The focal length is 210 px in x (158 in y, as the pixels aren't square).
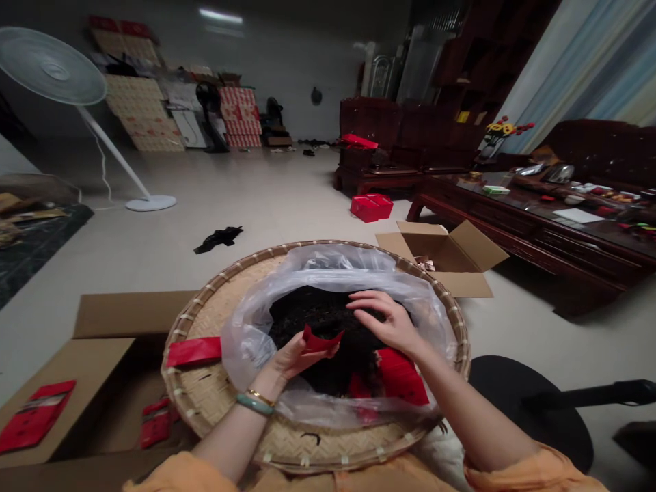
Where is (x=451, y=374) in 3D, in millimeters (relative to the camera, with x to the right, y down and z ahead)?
(167, 231, 274)

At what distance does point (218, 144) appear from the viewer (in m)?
4.293

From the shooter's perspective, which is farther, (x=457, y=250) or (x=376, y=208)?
(x=376, y=208)

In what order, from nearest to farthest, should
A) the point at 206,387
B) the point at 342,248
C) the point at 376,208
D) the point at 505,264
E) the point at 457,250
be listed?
the point at 206,387 < the point at 342,248 < the point at 457,250 < the point at 505,264 < the point at 376,208

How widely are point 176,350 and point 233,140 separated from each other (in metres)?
5.478

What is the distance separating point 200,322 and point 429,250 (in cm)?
129.6

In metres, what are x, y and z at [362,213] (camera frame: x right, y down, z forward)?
(0.307, -0.373, 1.831)

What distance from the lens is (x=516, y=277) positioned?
4.091 ft

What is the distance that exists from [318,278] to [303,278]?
3.1 cm

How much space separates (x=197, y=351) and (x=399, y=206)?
2.064 meters

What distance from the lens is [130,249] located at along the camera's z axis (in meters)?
1.735

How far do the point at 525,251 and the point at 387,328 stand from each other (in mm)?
1358

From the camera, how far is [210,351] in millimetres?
480

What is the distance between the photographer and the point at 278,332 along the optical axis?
0.478 m

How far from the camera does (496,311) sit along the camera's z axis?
1.112m

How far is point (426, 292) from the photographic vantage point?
1.614 feet

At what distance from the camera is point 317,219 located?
73.55 inches

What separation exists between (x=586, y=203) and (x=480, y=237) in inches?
36.38

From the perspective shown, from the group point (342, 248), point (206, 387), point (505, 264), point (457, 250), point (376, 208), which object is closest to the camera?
point (206, 387)

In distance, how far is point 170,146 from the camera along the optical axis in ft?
13.473

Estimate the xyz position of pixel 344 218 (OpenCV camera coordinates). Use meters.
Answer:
(0.155, -0.325, 1.889)
